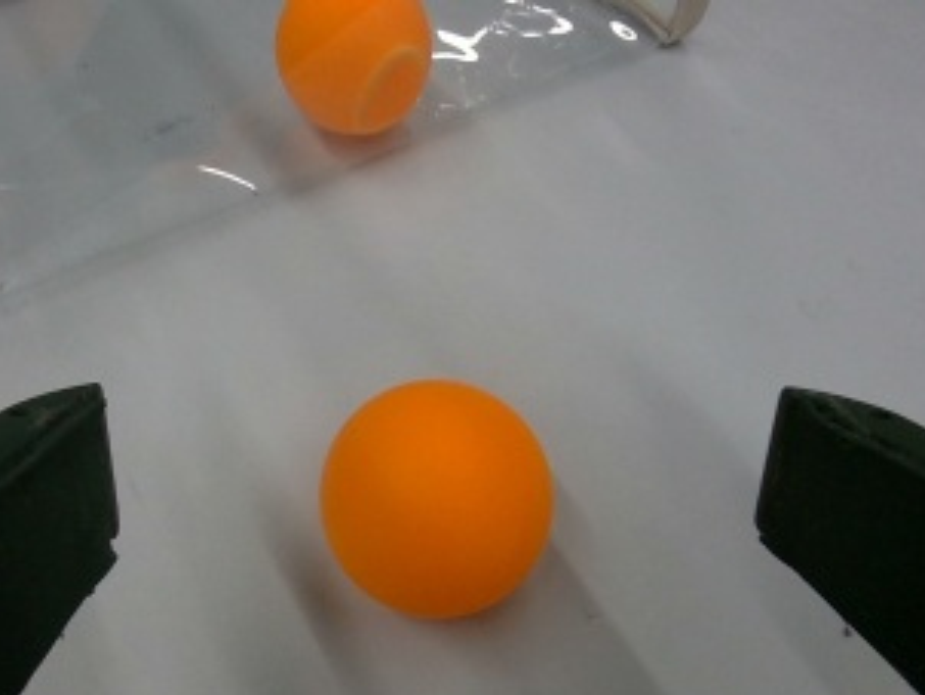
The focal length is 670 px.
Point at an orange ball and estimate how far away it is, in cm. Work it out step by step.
Pixel: (436, 497)
Endpoints: (436, 381), (436, 619)
Size in the image = 619 - 381 = 238 px
Physical size ≈ 3.9 cm
Distance = focal length * physical size / size in the image = 670 * 3.9 / 238 = 11.0 cm
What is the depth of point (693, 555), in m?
0.131
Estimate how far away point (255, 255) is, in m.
0.166
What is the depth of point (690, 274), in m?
0.166
